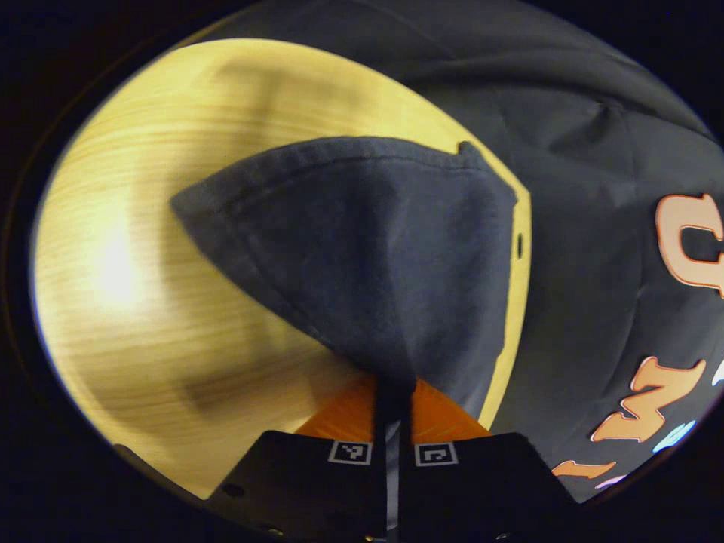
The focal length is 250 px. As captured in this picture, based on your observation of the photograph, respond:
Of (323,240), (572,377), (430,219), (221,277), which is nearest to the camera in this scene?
(221,277)

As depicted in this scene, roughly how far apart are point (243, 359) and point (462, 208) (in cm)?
20.9

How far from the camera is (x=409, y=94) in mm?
145

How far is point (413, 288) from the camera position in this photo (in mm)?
167

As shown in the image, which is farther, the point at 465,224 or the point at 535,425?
the point at 535,425

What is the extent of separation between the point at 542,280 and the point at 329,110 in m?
0.722

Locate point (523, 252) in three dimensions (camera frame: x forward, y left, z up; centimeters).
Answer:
(48.5, -38.6, 5.6)

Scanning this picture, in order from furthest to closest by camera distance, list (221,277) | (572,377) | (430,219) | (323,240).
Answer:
(572,377) → (430,219) → (323,240) → (221,277)

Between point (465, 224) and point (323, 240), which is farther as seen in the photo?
point (465, 224)

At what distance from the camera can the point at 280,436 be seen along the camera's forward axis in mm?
65

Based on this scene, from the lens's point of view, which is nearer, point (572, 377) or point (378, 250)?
point (378, 250)

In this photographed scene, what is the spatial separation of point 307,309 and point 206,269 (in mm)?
53

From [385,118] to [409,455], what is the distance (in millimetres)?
204

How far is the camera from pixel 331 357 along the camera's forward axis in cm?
13.3

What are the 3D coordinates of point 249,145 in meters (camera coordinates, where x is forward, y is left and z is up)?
(0.086, 0.053, 0.063)

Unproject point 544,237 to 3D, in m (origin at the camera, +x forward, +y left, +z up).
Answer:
(0.559, -0.532, 0.122)

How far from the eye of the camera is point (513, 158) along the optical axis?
582mm

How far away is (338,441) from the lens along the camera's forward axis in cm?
6.5

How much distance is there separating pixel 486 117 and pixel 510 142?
12.2cm

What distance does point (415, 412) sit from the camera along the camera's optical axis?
3.63 inches

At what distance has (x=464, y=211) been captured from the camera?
198 millimetres

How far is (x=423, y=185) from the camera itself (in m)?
0.159

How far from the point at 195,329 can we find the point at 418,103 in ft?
0.762
